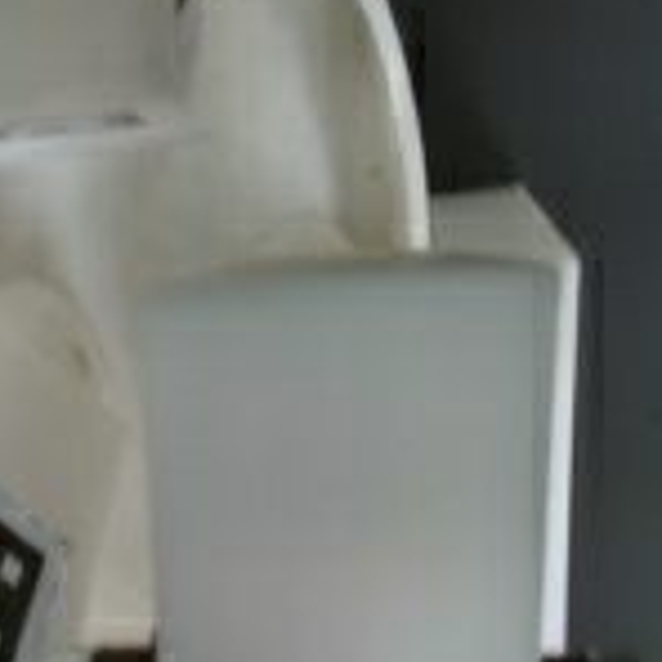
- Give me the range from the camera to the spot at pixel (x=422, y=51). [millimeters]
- 144 millimeters
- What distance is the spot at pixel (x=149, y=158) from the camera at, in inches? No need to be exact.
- 6 inches
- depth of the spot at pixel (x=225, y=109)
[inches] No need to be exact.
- 6 inches
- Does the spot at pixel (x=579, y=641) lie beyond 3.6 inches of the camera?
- yep
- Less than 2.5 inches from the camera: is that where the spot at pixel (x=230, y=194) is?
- nope
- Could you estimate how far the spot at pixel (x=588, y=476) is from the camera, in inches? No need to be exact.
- 6 inches
